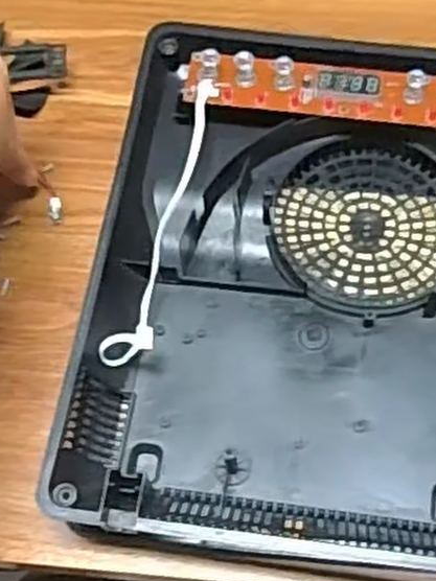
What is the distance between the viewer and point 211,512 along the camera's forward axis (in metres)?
0.453

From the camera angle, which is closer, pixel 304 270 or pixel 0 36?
pixel 304 270

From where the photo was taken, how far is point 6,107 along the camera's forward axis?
48.9cm

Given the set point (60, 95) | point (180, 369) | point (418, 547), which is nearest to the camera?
point (418, 547)

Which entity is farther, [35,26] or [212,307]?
[35,26]

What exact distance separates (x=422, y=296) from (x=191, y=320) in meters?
0.146

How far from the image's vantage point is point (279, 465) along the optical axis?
465mm

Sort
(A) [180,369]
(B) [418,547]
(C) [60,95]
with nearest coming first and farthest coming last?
(B) [418,547], (A) [180,369], (C) [60,95]

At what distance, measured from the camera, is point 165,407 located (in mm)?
488

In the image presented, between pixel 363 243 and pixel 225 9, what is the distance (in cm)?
23.6

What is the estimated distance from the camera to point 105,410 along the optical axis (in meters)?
0.484

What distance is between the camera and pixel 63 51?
0.621 m

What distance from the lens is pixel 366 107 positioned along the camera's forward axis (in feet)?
1.762

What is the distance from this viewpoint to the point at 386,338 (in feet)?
1.621

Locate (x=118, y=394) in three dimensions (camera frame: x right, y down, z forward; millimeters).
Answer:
(-61, 64, 491)

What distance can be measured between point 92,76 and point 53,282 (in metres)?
0.174

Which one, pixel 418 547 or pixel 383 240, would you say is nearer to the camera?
pixel 418 547

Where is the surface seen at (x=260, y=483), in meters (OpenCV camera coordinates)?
(0.025, 0.112, 0.460)

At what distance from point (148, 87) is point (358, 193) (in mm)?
159

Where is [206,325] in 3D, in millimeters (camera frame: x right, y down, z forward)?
(-7, 23, 511)

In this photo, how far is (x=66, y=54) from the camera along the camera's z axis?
0.632 metres

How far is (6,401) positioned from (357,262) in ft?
0.799

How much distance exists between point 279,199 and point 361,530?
0.226 metres
